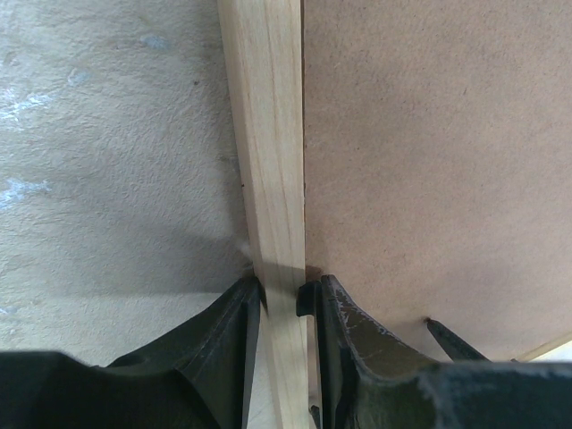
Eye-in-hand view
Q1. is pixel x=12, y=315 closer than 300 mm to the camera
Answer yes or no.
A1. yes

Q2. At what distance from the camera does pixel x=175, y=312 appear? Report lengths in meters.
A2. 0.145

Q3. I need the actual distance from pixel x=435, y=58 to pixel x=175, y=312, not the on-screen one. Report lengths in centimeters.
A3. 12.6

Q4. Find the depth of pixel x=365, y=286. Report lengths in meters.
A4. 0.171

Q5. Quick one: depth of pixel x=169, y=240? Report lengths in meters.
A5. 0.126

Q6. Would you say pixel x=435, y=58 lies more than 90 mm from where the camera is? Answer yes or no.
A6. yes

